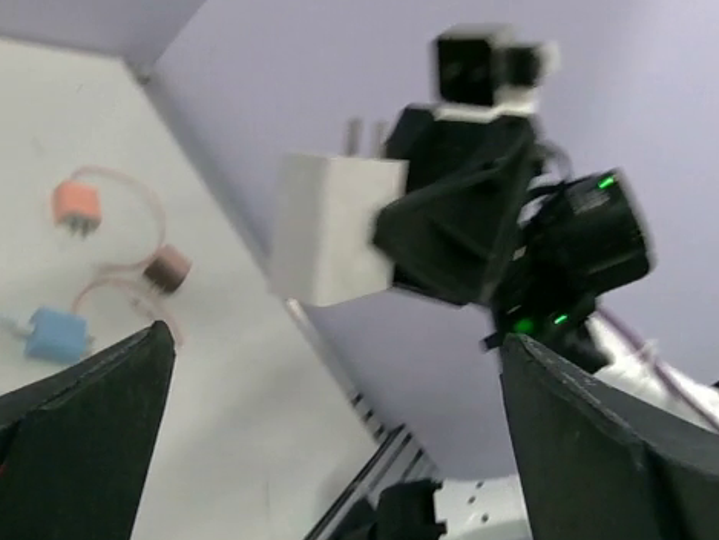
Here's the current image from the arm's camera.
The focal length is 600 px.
I want the one farther from the camera, the surface at (469, 16) or the surface at (184, 448). Use a full sentence.
Checking the surface at (469, 16) against the surface at (184, 448), the farther from the camera turns out to be the surface at (469, 16).

Estimate how far the surface at (341, 484) lies from the surface at (184, 448) in the physical scene. Use a full sentence.
A straight line from the surface at (184, 448) to the surface at (341, 484) would be 9.2 inches long.

How far from the camera would you say the surface at (215, 411) is? Use a full sentence.
The camera is separated from the surface at (215, 411) by 26.0 inches.

Range to the surface at (425, 444)? Use a full sentence.
The distance between the lens and the surface at (425, 444) is 36.2 inches.

is the camera less than 20 inches away from the surface at (149, 111)
(yes/no)
No

